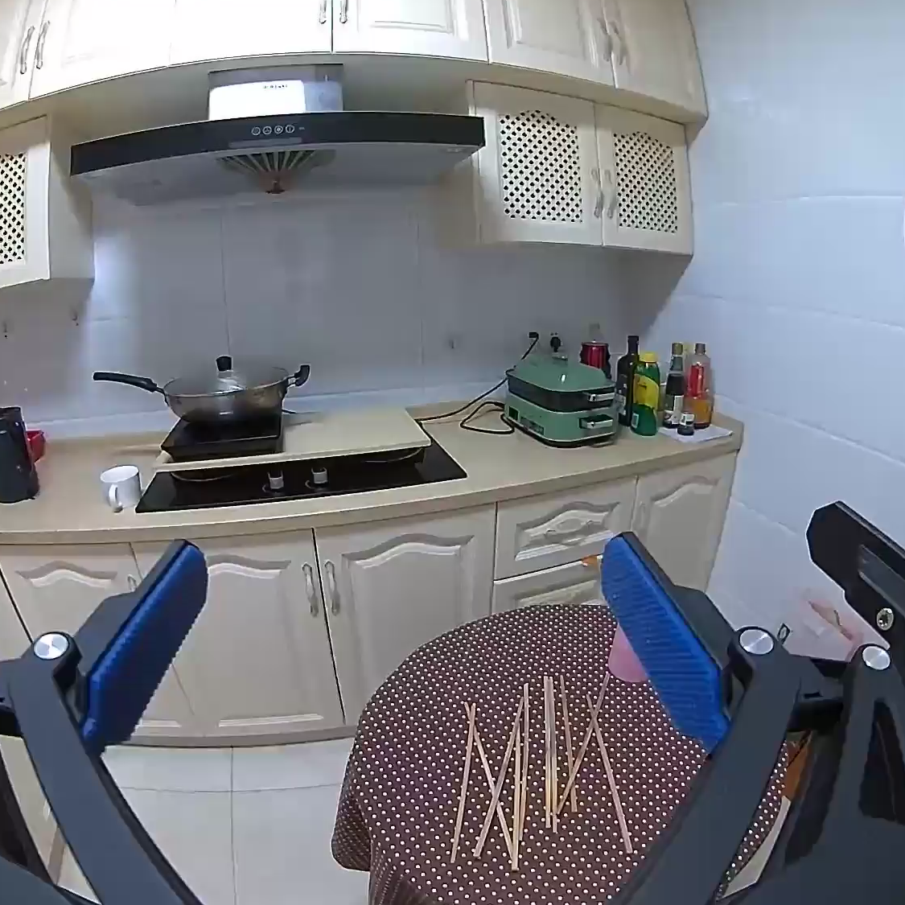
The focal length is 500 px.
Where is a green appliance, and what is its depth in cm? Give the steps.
Position in the image: (559, 400)
Opposite edges: (537, 438), (588, 365)
Apparent size = sqrt((588 - 537)^2 + (438 - 365)^2) = 89 px
Actual size ≈ 23.5 cm
Depth = focal length * actual size / apparent size = 500 * 23.5 / 89 = 132.0 cm
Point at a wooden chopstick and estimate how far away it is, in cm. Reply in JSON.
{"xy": [590, 697], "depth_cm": 54.1}
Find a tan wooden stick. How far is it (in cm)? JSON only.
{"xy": [483, 744], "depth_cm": 48.7}
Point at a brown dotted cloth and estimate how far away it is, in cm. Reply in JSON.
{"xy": [402, 781], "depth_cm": 43.9}
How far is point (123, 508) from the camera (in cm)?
95.4
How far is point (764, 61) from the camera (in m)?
0.823
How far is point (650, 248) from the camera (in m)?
1.279
